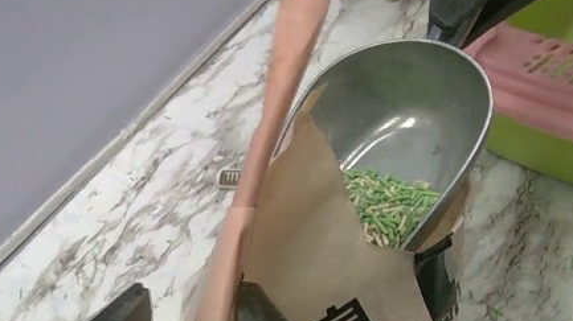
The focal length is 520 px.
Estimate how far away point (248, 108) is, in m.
0.598
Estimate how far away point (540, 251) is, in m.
0.363
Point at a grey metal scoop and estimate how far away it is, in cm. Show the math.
Pixel: (404, 110)
Edges: (360, 167), (478, 66)
Size in pixels = sqrt((478 - 360)^2 + (167 - 66)^2) = 155 px
Real size: about 6.3 cm
Depth = focal length * real size / size in pixels = 520 * 6.3 / 155 = 21.1 cm
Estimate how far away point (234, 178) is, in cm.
52.5
